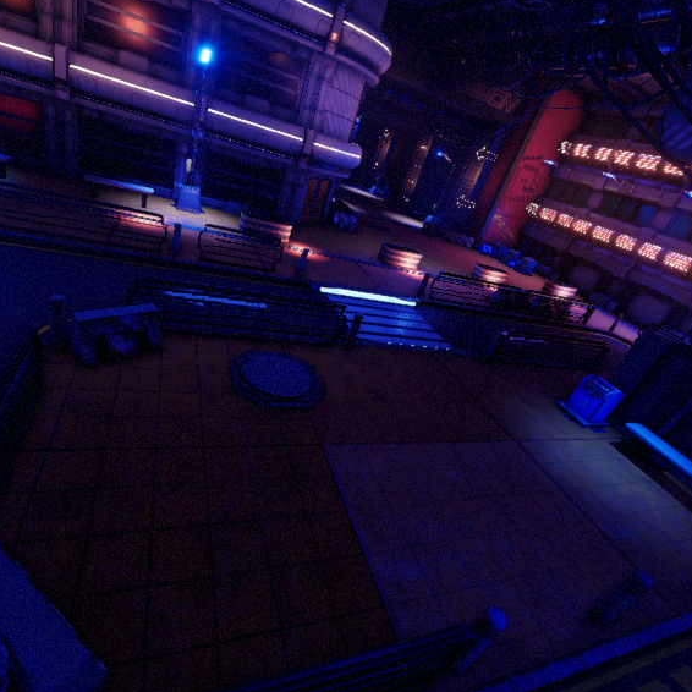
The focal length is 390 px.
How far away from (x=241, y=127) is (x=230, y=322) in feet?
36.6

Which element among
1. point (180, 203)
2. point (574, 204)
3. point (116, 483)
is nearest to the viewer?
point (116, 483)

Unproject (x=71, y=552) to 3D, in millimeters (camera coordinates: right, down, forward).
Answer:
(-3139, 2349, 4340)

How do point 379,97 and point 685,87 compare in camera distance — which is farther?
point 379,97

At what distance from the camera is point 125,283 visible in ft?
34.3

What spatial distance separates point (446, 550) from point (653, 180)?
30.2 m

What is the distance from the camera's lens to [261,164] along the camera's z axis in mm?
19074

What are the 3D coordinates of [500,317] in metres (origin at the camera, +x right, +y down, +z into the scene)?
(7.29, -1.38, 18.88)

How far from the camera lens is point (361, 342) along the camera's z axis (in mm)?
11374

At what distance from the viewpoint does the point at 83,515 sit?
473 centimetres

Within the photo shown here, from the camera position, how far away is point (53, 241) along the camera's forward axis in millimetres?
10837

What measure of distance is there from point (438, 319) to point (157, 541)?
1307 cm

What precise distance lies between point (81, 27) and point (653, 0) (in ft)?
67.3

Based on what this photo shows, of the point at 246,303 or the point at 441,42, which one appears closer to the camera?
the point at 246,303

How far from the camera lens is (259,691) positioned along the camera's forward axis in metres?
2.87

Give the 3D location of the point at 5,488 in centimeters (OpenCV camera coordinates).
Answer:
(-424, 177, 469)

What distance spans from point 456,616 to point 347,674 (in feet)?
8.73

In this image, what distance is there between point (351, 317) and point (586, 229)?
23.9 m

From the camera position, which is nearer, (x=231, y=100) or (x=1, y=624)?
(x=1, y=624)

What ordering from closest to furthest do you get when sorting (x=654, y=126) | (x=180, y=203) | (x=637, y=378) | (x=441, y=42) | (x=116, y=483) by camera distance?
(x=116, y=483)
(x=637, y=378)
(x=180, y=203)
(x=441, y=42)
(x=654, y=126)

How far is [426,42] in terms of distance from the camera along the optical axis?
2574 centimetres

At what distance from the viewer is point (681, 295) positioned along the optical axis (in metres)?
23.8

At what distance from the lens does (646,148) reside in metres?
26.1
